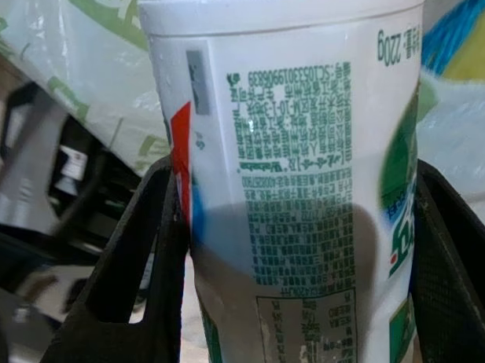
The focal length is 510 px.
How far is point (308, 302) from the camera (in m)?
0.095
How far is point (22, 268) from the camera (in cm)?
43.0
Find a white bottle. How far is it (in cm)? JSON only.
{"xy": [282, 9], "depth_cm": 7.6}
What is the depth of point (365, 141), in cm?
8.6
